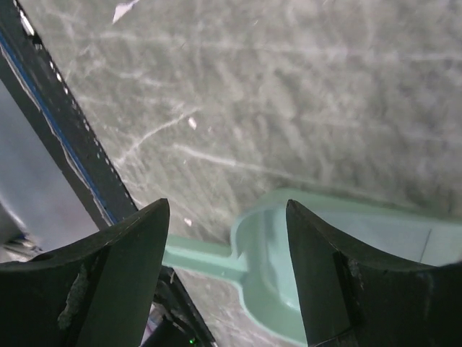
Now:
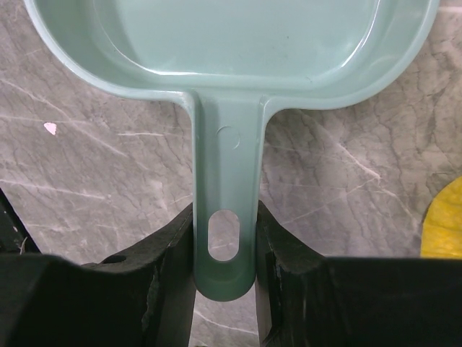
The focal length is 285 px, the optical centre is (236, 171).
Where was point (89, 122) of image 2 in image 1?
[213, 226]
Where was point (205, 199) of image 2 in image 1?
moved
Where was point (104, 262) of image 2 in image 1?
on the gripper
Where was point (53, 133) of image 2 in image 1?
[190, 225]
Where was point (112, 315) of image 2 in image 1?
on the gripper
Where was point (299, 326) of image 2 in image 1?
on the gripper
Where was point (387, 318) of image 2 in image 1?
on the gripper
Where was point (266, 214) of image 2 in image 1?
on the gripper
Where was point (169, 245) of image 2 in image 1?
on the gripper
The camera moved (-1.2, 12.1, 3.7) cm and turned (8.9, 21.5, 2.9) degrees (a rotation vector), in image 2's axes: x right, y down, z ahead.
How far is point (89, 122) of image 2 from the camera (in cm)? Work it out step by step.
In image 1: (213, 226)
Lens distortion: small
With the camera's turn undone = (213, 226) rotated by (-8.9, -21.5, -2.9) degrees = (97, 288)
Disparity in y = 288 - 122 = 166 px
Pixels from centre = 288 - 171 = 117 px
Depth = (focal length * move down - pixels from centre * move ahead) / disparity = (285 * 12.1 - 117 * 3.7) / 166 = (3448.5 - 432.9) / 166 = 3015.6 / 166 = 18.2 cm
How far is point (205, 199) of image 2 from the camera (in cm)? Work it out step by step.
In image 1: it moved, so can't triangulate
Depth ≈ 11.0 cm
